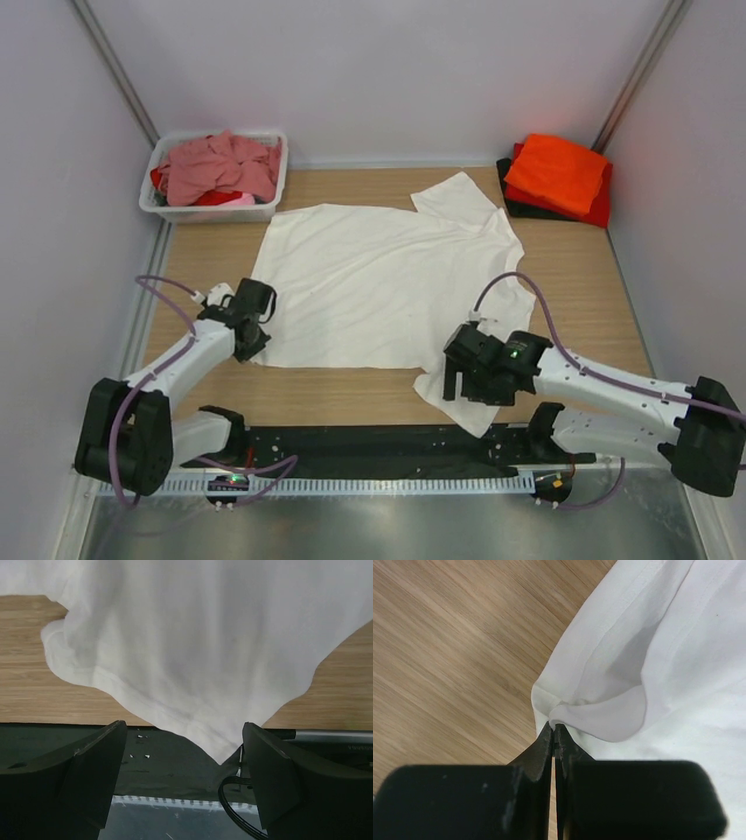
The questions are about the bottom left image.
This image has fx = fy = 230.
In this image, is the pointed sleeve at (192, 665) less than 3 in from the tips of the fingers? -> Yes
